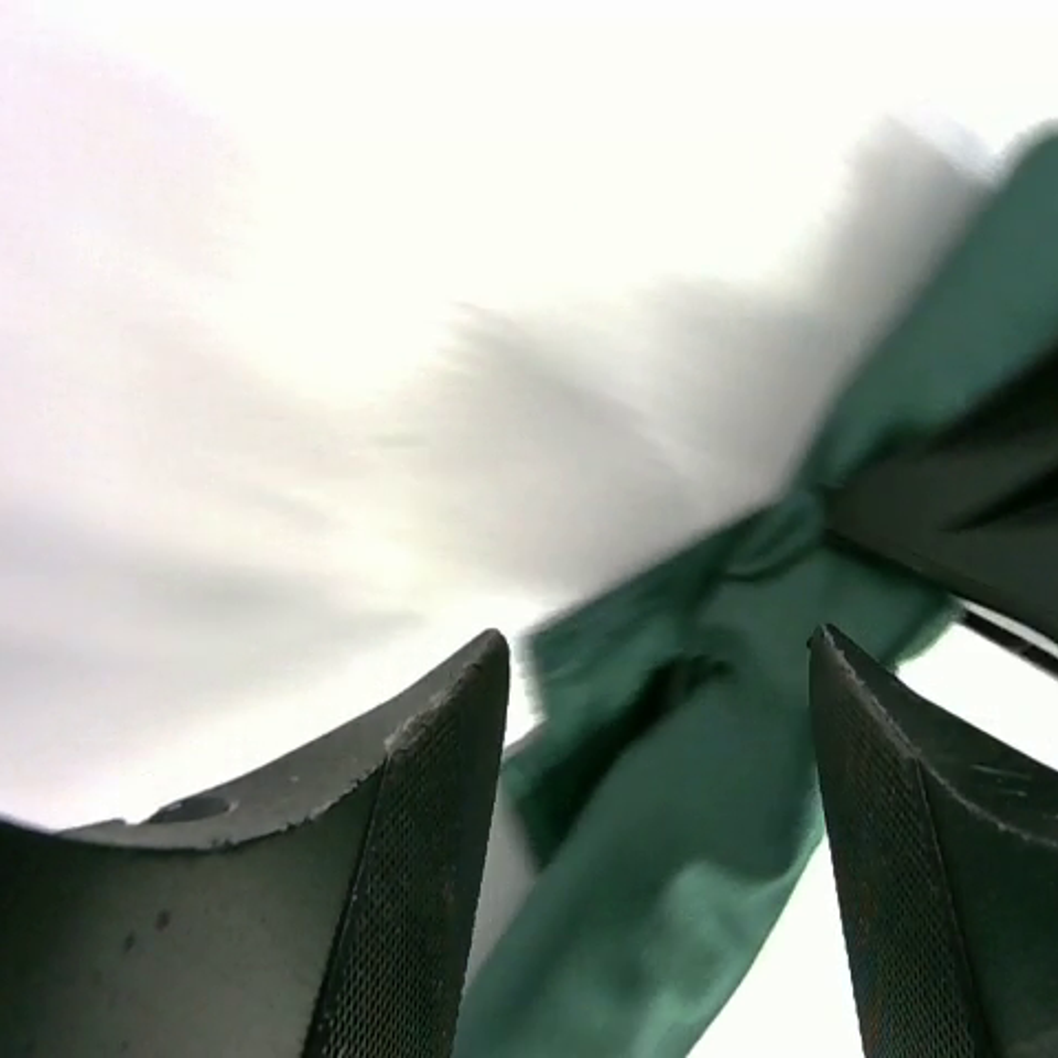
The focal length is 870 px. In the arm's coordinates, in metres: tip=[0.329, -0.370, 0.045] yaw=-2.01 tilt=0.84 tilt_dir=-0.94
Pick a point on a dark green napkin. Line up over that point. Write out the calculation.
Dark green napkin: at (664, 792)
Going straight down, the gripper lands at: (576, 600)
Gap right in the picture ≈ 0.011 m
Gap up in the picture ≈ -0.037 m
Picture right, in the arm's axes = (cos(yaw), sin(yaw)) = (cos(-2.01), sin(-2.01)) = (-0.425, -0.905)
Picture up, in the arm's axes = (-sin(yaw), cos(yaw)) = (0.905, -0.425)
Move = gap right × picture right + gap up × picture up = 0.011 × (-0.425, -0.905) + (-0.037) × (0.905, -0.425) = (-0.038, 0.006) m
New position = tip + move = (0.329, -0.370) + (-0.038, 0.006) = (0.291, -0.364) m
Distance to move = √((-0.038)² + 0.006²) = 0.038 m
Lined up already (within 0.02 m)? 0.038 ≥ 0.02, so no
